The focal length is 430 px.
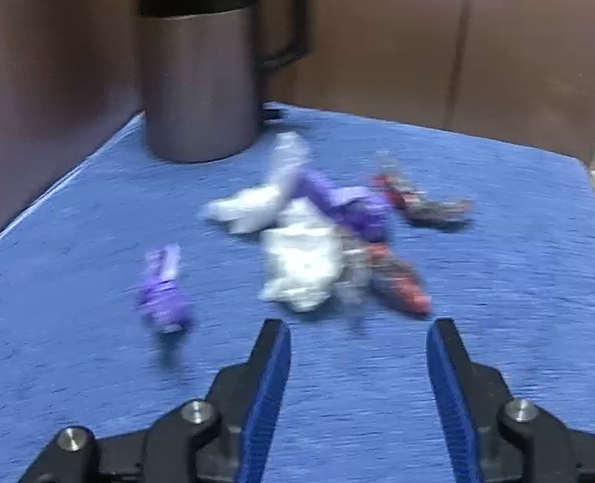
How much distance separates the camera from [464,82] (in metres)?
1.02

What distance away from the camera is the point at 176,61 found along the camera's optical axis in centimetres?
39.9

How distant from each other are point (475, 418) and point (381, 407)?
0.18 m

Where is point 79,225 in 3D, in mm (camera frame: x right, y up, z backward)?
(-215, 13, -384)

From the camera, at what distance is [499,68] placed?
0.96 meters

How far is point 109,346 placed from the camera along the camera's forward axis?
28.2 centimetres

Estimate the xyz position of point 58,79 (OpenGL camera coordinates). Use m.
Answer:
(-0.280, 0.177, -0.412)

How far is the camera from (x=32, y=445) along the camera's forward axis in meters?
0.22

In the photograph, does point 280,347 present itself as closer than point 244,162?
Yes

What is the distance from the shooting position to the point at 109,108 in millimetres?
512

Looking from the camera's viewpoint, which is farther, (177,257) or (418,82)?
(418,82)

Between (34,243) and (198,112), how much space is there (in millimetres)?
217

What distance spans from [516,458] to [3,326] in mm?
360

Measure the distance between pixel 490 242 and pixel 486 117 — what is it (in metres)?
0.87

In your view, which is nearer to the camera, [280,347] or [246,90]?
[280,347]

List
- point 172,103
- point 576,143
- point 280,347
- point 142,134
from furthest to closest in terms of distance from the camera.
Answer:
point 576,143, point 142,134, point 172,103, point 280,347

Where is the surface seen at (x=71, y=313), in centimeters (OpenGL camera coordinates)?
(-18.0, -5.8, -30.3)

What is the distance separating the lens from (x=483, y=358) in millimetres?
262

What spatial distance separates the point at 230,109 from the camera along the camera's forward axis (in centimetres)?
44.7

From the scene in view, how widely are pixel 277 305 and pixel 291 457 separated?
11.6cm

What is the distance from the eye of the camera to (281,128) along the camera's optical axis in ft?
1.70

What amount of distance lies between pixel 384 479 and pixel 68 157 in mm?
470

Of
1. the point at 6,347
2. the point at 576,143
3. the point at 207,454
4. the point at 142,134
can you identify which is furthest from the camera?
the point at 576,143
